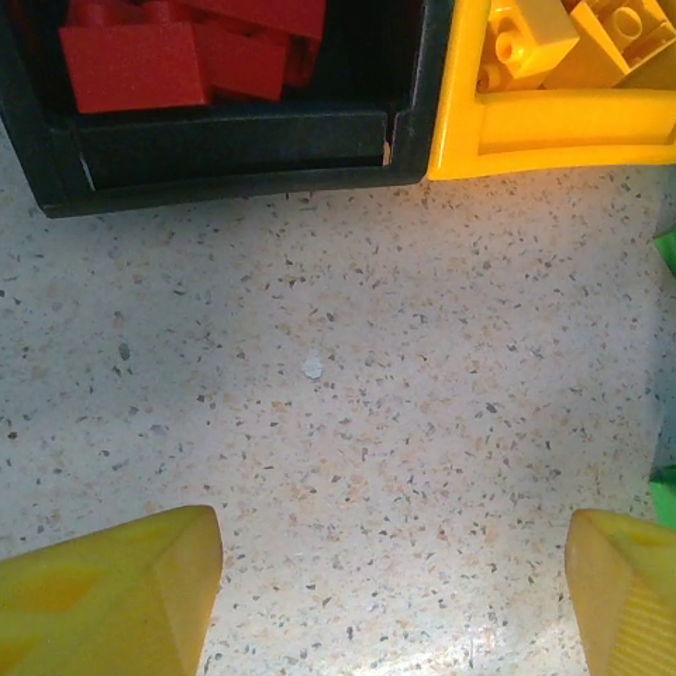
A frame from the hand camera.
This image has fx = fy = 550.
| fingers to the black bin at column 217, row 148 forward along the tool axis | 10.1 centimeters |
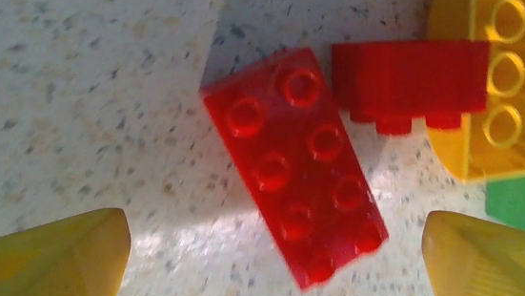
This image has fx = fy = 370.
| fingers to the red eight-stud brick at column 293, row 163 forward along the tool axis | 1.1 centimeters |
